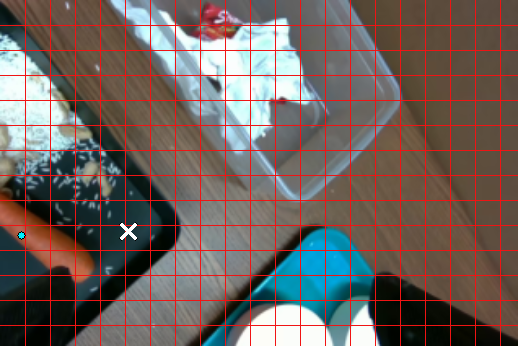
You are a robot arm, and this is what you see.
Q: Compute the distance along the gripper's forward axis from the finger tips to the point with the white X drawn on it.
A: 18.5 centimetres.
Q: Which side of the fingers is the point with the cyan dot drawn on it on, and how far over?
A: Left by 17.0 centimetres.
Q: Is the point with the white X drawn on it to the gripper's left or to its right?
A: Left.
